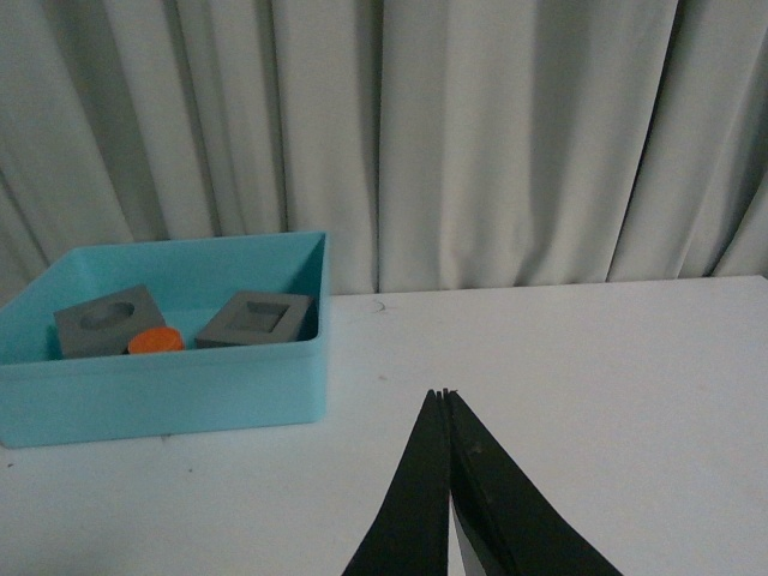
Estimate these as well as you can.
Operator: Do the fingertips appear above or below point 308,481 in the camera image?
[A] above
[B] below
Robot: [A] above
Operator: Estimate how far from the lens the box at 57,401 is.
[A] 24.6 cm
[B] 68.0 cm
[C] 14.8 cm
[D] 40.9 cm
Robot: [D] 40.9 cm
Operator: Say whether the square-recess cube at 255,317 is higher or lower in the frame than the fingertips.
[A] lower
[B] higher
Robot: [B] higher
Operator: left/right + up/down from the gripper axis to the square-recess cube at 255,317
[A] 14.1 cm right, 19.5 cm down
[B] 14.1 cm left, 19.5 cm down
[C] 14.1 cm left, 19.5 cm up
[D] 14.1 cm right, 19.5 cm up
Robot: [B] 14.1 cm left, 19.5 cm down
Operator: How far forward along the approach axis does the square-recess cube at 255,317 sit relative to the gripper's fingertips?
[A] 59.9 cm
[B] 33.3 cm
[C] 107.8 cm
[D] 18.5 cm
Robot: [B] 33.3 cm
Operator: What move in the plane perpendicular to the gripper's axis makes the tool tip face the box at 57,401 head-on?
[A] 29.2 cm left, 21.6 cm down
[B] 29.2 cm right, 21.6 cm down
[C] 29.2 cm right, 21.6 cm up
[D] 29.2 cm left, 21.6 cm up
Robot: [A] 29.2 cm left, 21.6 cm down
